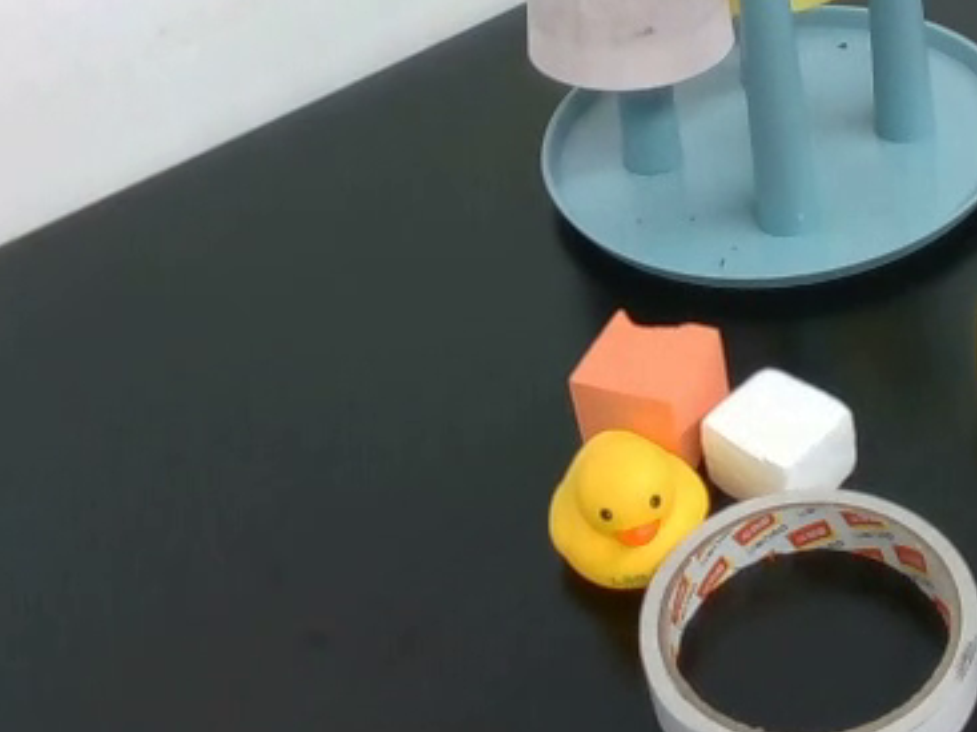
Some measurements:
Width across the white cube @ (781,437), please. Something like 1.8 inches.
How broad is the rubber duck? Maybe 1.6 inches.
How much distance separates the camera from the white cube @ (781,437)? Roughly 19.0 inches.
